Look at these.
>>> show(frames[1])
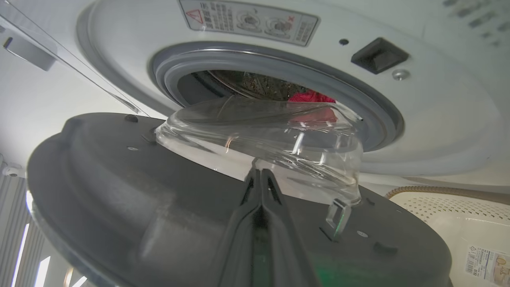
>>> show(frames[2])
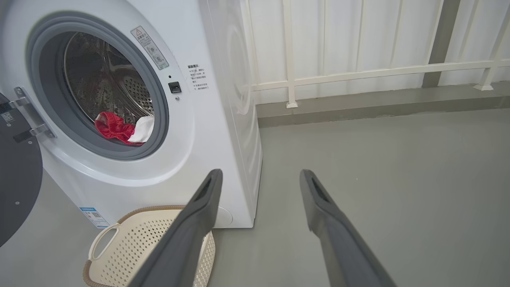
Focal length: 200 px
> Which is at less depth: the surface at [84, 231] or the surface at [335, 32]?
The surface at [84, 231]
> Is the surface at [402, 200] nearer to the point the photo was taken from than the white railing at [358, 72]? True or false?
True
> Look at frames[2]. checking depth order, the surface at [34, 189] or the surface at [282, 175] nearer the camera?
The surface at [34, 189]
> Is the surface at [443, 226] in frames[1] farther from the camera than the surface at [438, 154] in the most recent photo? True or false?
False
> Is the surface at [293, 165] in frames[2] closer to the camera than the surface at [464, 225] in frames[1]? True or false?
False
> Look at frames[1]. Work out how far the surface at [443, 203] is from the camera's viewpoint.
376 mm
